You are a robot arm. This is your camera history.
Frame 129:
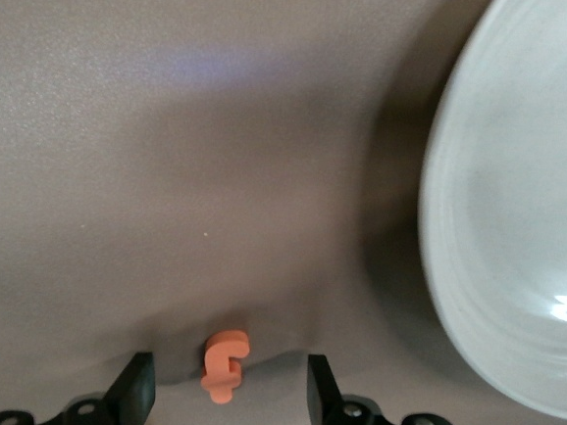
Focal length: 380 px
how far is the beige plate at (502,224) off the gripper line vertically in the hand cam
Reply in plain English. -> In gripper coordinates, the vertical delta from the gripper's pointing axis to the beige plate at (502,224) is 2.6 in up.
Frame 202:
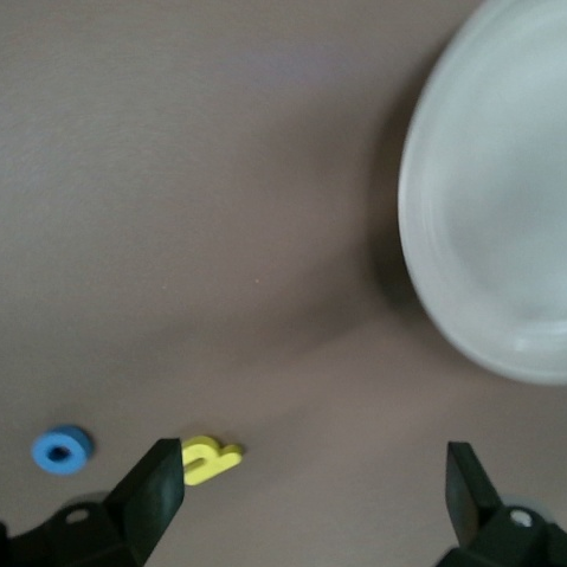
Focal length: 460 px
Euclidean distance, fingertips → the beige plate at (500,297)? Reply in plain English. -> The distance separating the beige plate at (500,297) from the fingertips is 5.2 in.
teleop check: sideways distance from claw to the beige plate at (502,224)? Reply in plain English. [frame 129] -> I need to move sideways to line up with the beige plate at (502,224), and the move is 4.1 in right.
